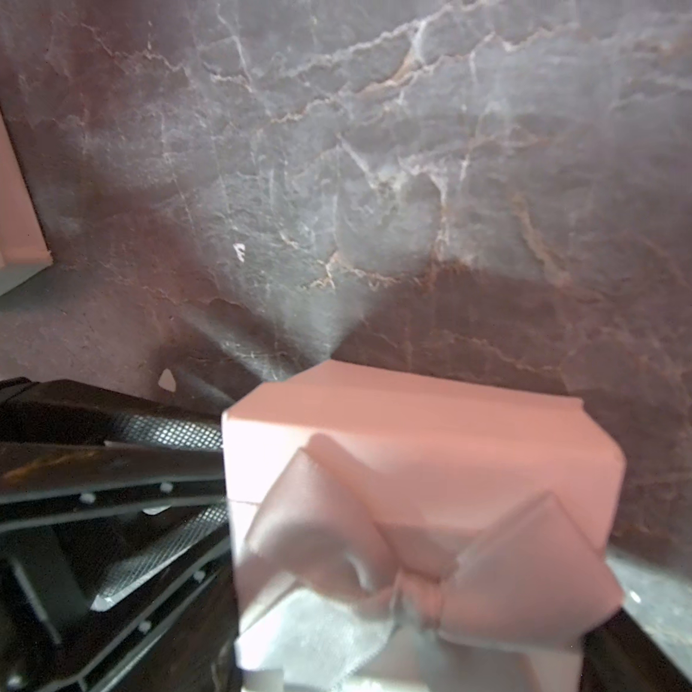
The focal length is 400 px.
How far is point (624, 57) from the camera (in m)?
0.086
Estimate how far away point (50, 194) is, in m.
0.157
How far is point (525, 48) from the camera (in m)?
0.092
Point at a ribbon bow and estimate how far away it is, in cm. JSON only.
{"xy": [530, 589], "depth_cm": 6.9}
